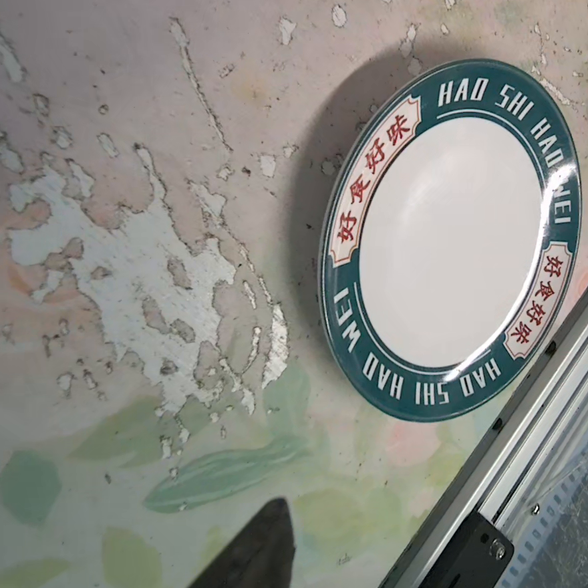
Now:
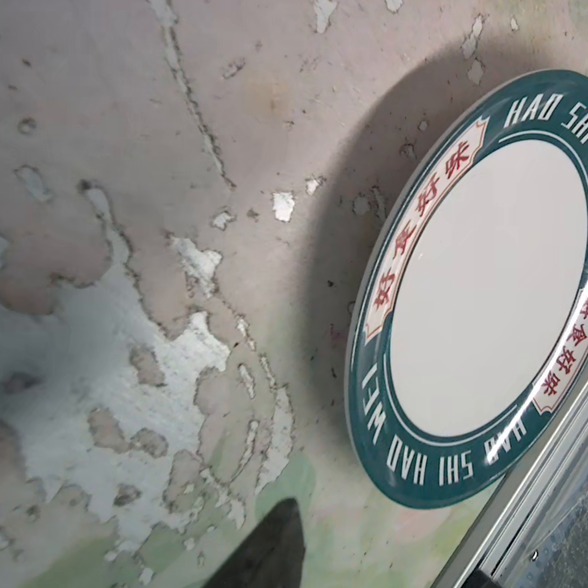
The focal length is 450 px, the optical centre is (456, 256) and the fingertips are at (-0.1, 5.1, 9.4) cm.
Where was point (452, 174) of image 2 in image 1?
[397, 141]
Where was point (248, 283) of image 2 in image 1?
[246, 220]
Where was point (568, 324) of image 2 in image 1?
[534, 281]
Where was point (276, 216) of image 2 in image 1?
[263, 172]
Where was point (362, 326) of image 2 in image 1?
[328, 252]
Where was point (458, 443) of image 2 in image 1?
[433, 373]
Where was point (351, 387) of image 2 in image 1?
[326, 303]
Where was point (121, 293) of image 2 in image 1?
[160, 219]
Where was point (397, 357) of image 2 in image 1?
[367, 289]
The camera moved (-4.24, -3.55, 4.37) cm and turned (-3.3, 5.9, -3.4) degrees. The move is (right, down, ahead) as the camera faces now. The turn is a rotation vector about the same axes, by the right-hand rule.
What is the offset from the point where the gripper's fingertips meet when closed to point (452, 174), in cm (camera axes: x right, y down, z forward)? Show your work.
Match in image 1: (397, 141)
Lens distortion: small
Without the rotation = (397, 141) rotated by (3.3, -5.9, 3.4) degrees = (356, 106)
Disparity in x = 356 - 452 = -96 px
Pixels from centre = 356 - 456 = -100 px
Depth = (focal length * move right - pixels from centre * move ahead) / disparity = (450 * (-4.24) - (-100) * 4.37) / (-96) = (-1908 - (-437)) / (-96) = -1471 / (-96) = 15.3 cm
Right of the camera ~ -0.1 cm
Down from the camera ~ -2.6 cm
Offset = (right, down, depth) - fingertips = (-0.1, -2.6, 15.3) - (-0.1, 5.1, 9.4) = (0.0, -7.7, 5.9) cm
Between the fingers? no
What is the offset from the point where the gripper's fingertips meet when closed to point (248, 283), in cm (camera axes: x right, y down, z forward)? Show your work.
Match in image 1: (246, 220)
Lens distortion: small
Without the rotation = (246, 220) rotated by (3.3, -5.9, 3.4) degrees = (188, 176)
Disparity in y = 176 - 283 = -107 px
Pixels from centre = 176 - 256 = -80 px
Depth = (focal length * move down - pixels from centre * move ahead) / disparity = (450 * (-3.55) - (-80) * 4.37) / (-107) = (-1597.5 - (-349.6)) / (-107) = -1247.9 / (-107) = 11.7 cm
Right of the camera = (x - centre x) * depth / focal length = (248 - 456) * 11.7 / 450 = -5.4 cm
Down from the camera = (y - centre y) * depth / focal length = (283 - 256) * 11.7 / 450 = 0.7 cm
Offset = (right, down, depth) - fingertips = (-5.4, 0.7, 11.7) - (-0.1, 5.1, 9.4) = (-5.3, -4.4, 2.3) cm
Between the fingers? no
